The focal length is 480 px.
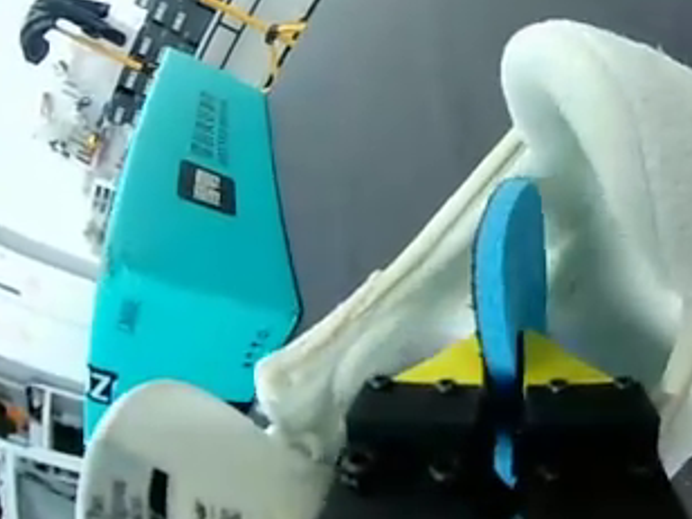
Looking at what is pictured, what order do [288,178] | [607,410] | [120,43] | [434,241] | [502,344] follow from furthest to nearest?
[120,43], [288,178], [434,241], [502,344], [607,410]

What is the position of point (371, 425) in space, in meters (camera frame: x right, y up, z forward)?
(0.003, -0.029, 0.080)

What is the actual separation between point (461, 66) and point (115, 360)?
0.342m

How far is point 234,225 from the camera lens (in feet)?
1.307

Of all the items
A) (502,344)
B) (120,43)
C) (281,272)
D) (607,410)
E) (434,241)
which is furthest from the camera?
(120,43)

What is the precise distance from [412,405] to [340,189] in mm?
285

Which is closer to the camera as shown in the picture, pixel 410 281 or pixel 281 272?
pixel 410 281

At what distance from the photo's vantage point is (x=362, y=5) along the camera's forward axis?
43.0 centimetres

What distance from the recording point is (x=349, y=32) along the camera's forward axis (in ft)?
1.433

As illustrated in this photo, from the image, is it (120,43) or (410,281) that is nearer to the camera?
(410,281)

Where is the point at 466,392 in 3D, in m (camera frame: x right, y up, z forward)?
(0.021, -0.026, 0.086)

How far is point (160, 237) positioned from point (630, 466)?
0.334 meters

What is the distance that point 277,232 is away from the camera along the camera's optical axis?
16.76 inches

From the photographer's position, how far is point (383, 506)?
0.068 metres

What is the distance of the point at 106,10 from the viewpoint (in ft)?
6.836

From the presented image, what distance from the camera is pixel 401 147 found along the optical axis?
29.8cm

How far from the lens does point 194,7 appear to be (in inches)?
91.22

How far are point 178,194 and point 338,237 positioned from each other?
0.149 meters

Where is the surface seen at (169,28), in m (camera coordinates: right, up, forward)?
(-1.107, 1.219, 2.380)

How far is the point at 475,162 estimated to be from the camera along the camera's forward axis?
0.765 ft

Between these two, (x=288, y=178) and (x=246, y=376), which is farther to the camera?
(x=288, y=178)

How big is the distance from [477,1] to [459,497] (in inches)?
11.51

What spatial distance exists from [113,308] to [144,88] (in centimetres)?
269.1
